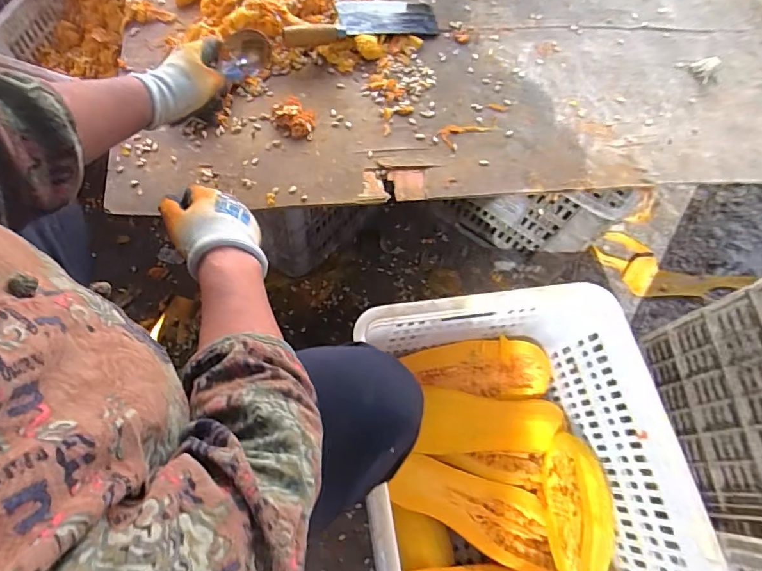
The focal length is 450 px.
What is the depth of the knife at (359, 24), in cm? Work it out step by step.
Edges: (283, 28), (436, 17)
Real span parallel to the image plane: about 25.6 cm
Span in pixels = sqrt((436 - 283)^2 + (28 - 17)^2) = 153 px
Distance from the camera = focal length * real span / span in pixels = 450 * 25.6 / 153 = 75.3 cm
